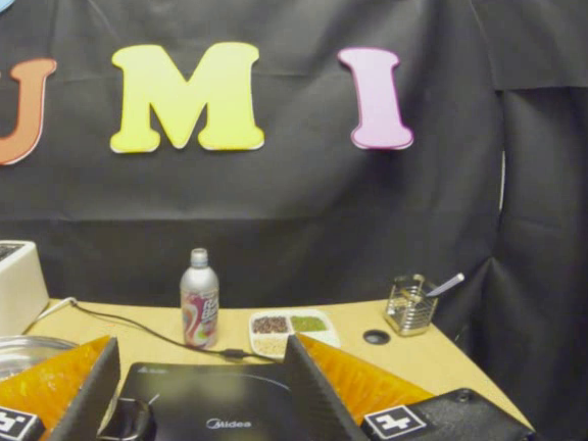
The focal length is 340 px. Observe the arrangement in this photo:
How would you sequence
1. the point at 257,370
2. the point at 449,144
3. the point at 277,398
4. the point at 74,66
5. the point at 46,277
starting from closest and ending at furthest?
the point at 277,398 → the point at 257,370 → the point at 74,66 → the point at 46,277 → the point at 449,144

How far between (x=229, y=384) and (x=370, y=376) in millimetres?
347

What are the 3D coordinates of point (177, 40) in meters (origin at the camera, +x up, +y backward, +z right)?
(0.493, -0.638, -0.245)

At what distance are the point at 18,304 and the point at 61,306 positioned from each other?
0.452 ft

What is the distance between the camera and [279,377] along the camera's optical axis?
16.27 inches

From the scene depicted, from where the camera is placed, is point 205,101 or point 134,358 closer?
point 134,358

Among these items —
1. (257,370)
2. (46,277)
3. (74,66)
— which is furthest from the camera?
(46,277)

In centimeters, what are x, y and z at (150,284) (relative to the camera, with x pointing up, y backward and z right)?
(-18.1, -73.0, -34.2)

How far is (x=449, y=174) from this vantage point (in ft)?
2.774

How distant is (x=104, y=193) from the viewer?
0.654m

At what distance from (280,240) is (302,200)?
0.120 meters

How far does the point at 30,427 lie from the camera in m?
0.048

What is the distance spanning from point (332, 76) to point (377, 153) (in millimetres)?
242

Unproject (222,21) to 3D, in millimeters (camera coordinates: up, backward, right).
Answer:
(553, -656, -136)

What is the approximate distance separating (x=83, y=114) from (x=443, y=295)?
1.143m

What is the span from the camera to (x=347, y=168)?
79.3 cm

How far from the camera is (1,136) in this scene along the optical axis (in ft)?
1.772

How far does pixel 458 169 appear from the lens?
847 millimetres

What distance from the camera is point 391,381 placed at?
0.349 ft

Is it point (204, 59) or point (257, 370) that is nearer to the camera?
point (257, 370)

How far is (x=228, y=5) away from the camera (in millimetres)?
650

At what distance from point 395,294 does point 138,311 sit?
21.12 inches

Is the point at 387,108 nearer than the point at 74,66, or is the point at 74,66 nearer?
the point at 74,66
